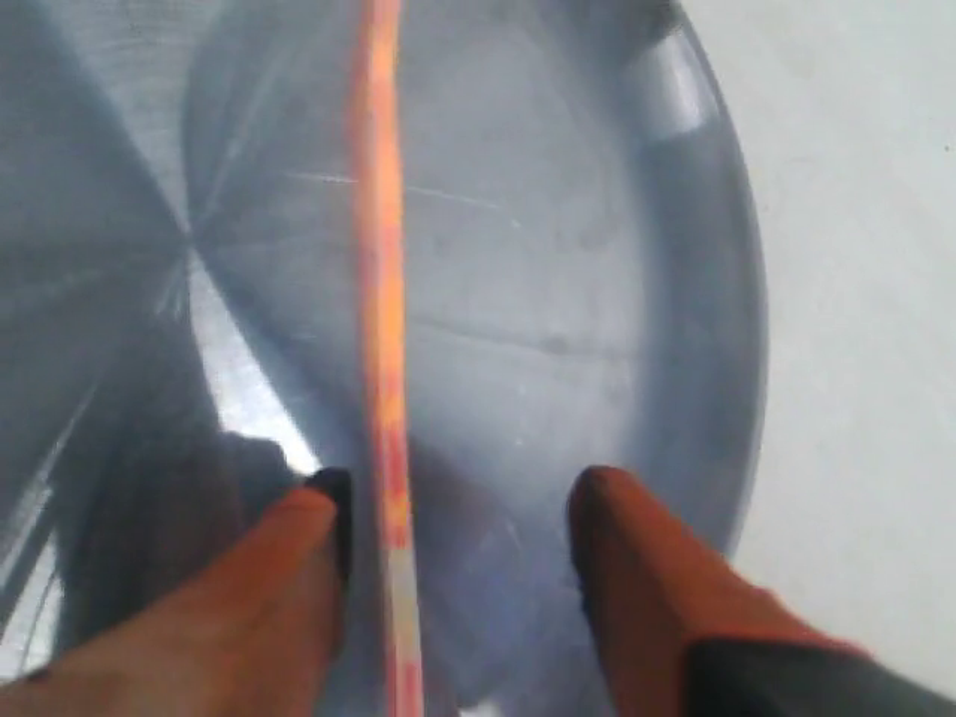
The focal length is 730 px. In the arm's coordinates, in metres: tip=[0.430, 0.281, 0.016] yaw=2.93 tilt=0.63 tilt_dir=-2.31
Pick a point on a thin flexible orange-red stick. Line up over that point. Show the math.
Thin flexible orange-red stick: at (377, 153)
Spot straight below the gripper: (417, 510)
Gap right in the image ~ -0.010 m
Gap up in the image ~ 0.076 m
Image right, in the arm's axes = (cos(yaw), sin(yaw)) = (cos(2.93), sin(2.93)) = (-0.978, 0.210)
Image up, in the arm's axes = (-sin(yaw), cos(yaw)) = (-0.210, -0.978)
Move = gap right * image right + gap up * image up = -0.010 * (-0.978, 0.210) + 0.076 * (-0.210, -0.978) = (-0.006, -0.076) m
Goal = tip + move = (0.430, 0.281) + (-0.006, -0.076) = (0.424, 0.205) m
Distance to move = sqrt((-0.006)**2 + (-0.076)**2) = 0.076 m
Lined up already (within 0.02 m)? 0.076 >= 0.02, so no
